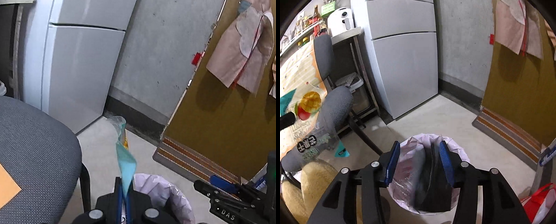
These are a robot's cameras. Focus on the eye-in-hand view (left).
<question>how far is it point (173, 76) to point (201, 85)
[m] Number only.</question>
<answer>0.184</answer>
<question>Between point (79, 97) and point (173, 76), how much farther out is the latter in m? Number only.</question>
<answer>0.192</answer>
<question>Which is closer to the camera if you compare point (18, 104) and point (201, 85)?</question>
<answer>point (18, 104)</answer>
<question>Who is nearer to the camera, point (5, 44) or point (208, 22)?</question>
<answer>point (5, 44)</answer>
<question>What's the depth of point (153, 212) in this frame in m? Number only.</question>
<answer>0.072</answer>
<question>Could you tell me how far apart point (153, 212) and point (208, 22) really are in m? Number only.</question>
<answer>0.973</answer>
